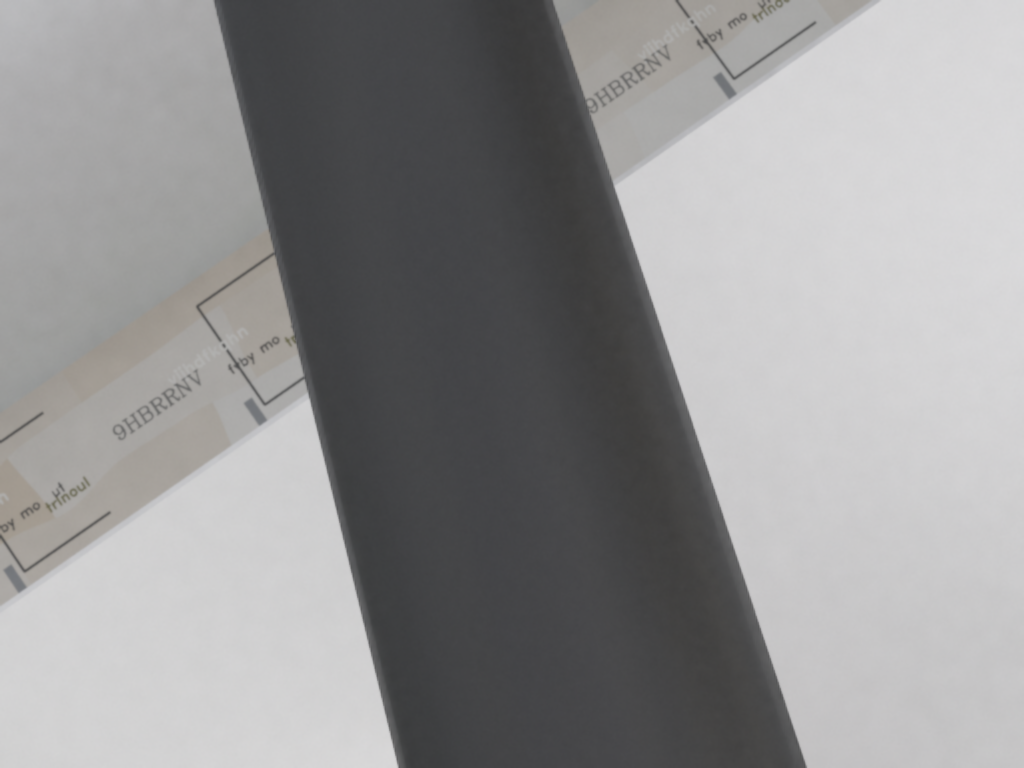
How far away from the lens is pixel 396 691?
323 mm

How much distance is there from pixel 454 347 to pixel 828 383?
23.5cm

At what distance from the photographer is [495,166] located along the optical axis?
0.342 meters

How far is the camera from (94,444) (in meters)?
1.272

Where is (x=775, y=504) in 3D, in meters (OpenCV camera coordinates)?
(0.080, 0.037, 0.532)

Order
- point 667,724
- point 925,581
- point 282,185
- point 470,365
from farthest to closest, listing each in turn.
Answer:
1. point 925,581
2. point 282,185
3. point 470,365
4. point 667,724

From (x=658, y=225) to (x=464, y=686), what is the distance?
0.260 metres

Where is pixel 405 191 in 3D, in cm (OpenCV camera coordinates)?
(-2.1, -3.7, 34.0)

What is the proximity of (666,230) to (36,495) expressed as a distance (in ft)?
2.743

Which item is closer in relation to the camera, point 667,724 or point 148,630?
point 667,724

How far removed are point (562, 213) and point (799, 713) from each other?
0.782 feet

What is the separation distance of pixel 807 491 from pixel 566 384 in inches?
8.85

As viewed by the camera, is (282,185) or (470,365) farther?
(282,185)

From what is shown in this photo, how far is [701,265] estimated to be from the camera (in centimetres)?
53.9

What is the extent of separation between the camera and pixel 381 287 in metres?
0.336

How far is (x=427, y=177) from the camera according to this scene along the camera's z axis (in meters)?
0.340

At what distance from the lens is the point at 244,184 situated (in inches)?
45.27

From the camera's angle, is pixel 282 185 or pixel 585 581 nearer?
pixel 585 581

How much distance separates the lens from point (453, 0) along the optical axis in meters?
0.358

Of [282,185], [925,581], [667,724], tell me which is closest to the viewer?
[667,724]

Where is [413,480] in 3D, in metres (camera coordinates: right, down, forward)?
(-0.018, 0.018, 0.323)

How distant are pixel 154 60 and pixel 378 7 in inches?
21.19

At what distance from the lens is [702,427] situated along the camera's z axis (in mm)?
535
